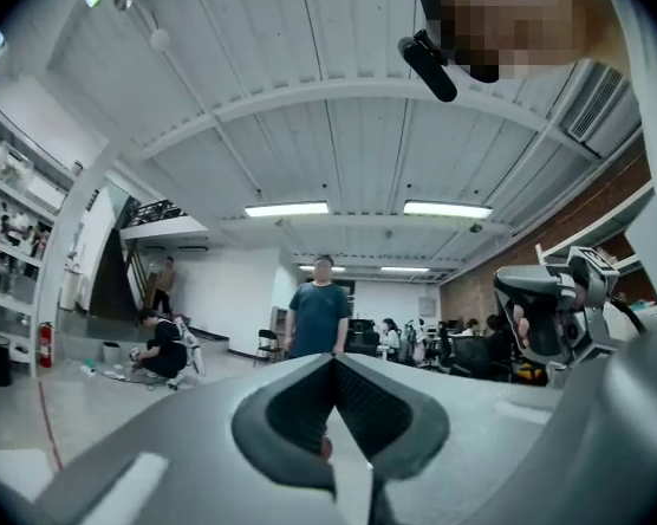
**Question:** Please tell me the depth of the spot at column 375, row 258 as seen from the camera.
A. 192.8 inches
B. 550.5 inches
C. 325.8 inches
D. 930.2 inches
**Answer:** A. 192.8 inches

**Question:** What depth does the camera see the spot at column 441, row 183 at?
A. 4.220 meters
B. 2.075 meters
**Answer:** B. 2.075 meters

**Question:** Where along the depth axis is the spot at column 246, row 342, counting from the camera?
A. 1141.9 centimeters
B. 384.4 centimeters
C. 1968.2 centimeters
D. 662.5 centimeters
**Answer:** B. 384.4 centimeters

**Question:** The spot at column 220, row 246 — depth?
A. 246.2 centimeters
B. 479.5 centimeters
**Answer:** B. 479.5 centimeters

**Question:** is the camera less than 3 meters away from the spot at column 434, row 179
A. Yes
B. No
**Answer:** A. Yes

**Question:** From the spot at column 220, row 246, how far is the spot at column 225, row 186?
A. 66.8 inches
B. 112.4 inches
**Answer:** B. 112.4 inches

